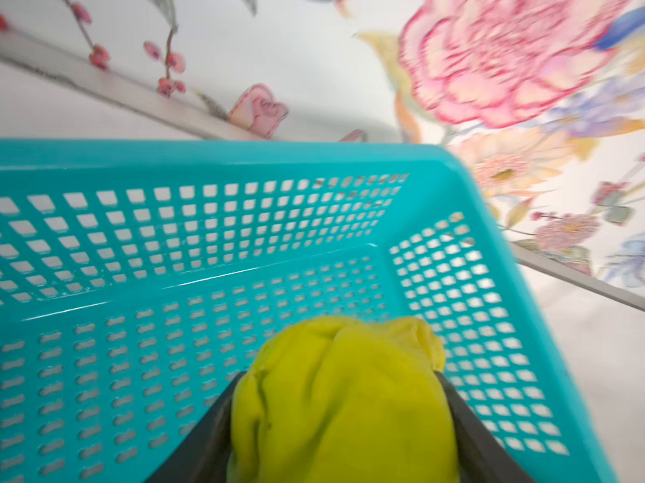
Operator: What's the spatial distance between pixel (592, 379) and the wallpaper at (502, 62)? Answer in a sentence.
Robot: Going straight from pixel (592, 379) to the wallpaper at (502, 62) covers 15.2 inches.
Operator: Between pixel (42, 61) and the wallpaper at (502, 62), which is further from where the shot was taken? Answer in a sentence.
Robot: Between the wallpaper at (502, 62) and pixel (42, 61), the more distant from the lens is pixel (42, 61).
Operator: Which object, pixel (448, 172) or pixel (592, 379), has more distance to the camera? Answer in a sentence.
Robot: Between pixel (592, 379) and pixel (448, 172), the one that lies farther from the camera is pixel (592, 379).
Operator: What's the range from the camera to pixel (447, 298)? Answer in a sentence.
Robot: The range from the camera to pixel (447, 298) is 8.7 inches.
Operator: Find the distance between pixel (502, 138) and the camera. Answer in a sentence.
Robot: Looking through the camera, pixel (502, 138) is about 10.4 inches away.
